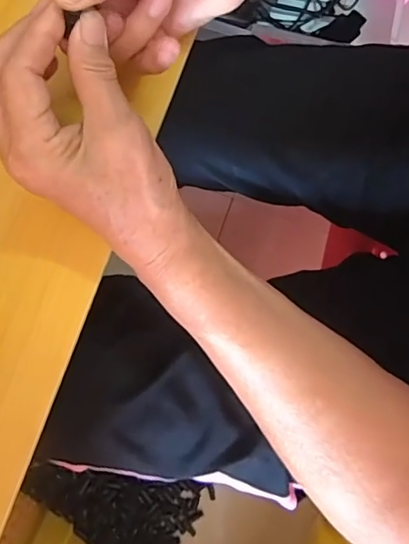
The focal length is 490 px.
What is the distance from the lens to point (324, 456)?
278 millimetres

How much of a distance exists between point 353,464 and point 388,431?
1.14 inches

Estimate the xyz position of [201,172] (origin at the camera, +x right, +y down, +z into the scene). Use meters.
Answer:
(-0.003, -0.078, 0.367)

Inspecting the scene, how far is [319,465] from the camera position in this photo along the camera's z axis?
0.282 metres

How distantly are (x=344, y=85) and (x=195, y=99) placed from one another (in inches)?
5.13

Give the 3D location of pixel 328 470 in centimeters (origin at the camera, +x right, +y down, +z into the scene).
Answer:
(6.0, 9.5, 28.0)

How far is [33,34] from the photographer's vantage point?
0.202 m

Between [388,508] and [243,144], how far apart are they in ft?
0.745

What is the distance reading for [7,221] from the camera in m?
0.290

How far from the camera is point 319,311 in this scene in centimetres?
48.6

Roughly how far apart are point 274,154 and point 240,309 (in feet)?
0.500

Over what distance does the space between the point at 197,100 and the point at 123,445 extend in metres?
0.236

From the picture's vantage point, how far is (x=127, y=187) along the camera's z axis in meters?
0.227

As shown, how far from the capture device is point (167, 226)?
24.6 centimetres

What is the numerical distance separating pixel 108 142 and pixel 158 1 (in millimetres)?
85

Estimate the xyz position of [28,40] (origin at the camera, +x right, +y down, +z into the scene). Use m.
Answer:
(-0.080, -0.105, 0.201)

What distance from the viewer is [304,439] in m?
0.278

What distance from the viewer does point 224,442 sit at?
35.6cm
